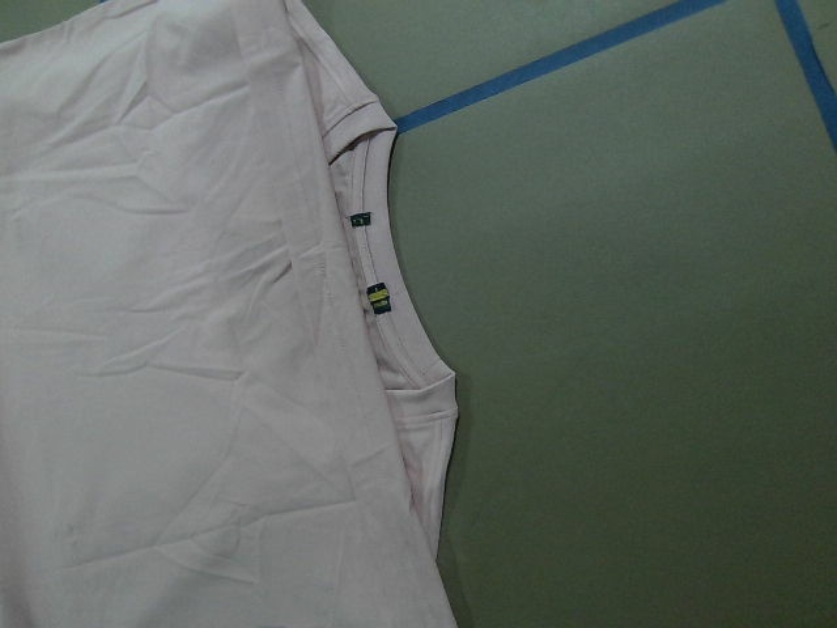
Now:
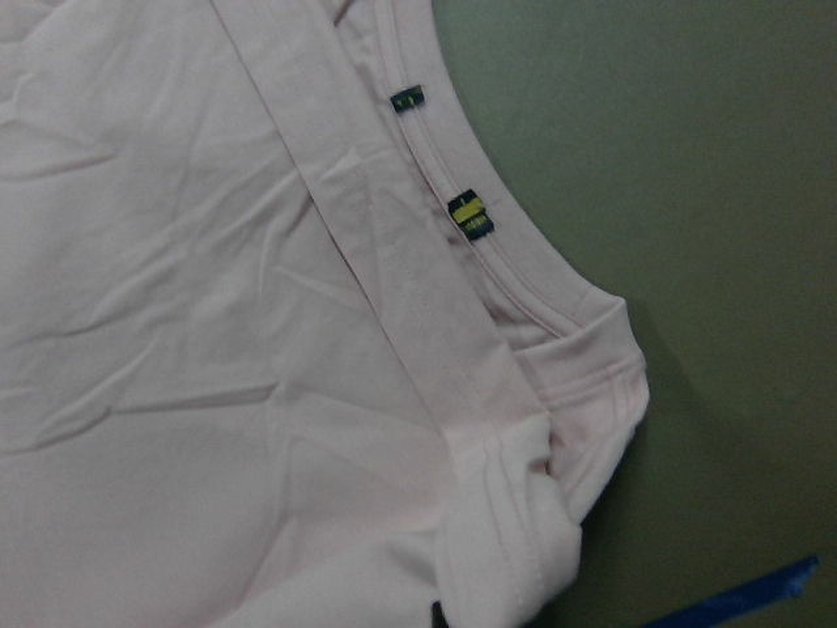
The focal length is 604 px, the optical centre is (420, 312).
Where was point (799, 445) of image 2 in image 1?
out of view
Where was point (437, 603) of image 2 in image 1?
out of view
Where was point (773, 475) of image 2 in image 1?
out of view
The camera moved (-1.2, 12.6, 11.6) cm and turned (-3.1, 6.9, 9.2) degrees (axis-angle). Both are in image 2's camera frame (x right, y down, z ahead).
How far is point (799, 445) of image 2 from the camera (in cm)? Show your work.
Same point in image 1: out of view, so can't triangulate
Estimated depth ~ 21.4 cm
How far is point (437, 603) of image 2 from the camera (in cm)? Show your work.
Same point in image 1: out of view, so can't triangulate
Estimated depth ~ 20.9 cm
